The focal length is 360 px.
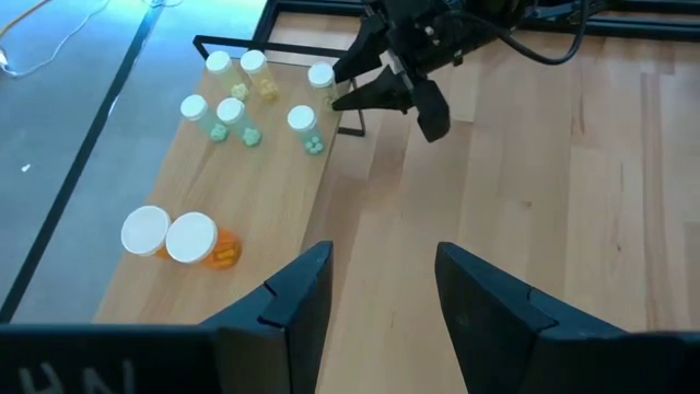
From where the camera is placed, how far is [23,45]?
193.5 centimetres

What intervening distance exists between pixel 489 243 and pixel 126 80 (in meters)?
1.95

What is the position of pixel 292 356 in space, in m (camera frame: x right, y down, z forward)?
(-0.010, 0.027, 0.061)

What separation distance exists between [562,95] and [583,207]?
0.18 m

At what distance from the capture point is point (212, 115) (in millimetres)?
385

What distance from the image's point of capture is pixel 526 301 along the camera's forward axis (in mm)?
68

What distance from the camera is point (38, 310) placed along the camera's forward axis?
137.5 cm

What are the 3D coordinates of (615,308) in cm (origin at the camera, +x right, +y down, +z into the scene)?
(32.8, 13.4, 43.8)

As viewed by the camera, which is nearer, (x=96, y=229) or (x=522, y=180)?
(x=522, y=180)

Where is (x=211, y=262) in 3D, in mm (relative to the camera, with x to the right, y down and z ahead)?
(-139, 60, 349)

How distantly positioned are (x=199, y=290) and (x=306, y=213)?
13.4cm

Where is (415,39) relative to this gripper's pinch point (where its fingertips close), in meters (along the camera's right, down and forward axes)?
(0.051, -0.178, 0.238)

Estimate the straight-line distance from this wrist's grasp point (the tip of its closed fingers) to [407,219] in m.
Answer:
0.41

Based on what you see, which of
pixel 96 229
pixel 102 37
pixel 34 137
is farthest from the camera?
pixel 102 37

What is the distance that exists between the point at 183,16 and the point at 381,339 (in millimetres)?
2058

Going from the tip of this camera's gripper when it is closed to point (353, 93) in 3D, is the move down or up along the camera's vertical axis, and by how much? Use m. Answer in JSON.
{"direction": "up", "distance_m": 0.133}

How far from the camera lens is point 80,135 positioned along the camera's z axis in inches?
65.23

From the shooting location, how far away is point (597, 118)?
0.53m

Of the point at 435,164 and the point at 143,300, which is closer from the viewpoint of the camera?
the point at 143,300

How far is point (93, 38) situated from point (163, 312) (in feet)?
7.18

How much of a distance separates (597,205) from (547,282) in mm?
134

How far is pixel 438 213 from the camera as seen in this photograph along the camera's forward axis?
0.51 meters

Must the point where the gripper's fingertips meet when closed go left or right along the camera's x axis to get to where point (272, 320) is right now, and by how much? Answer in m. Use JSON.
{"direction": "left", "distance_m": 0.024}

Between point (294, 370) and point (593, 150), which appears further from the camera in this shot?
point (593, 150)

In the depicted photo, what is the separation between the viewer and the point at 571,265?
1.513ft

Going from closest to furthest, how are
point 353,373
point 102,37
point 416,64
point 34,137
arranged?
point 416,64 → point 353,373 → point 34,137 → point 102,37

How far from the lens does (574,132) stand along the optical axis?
52.4 centimetres
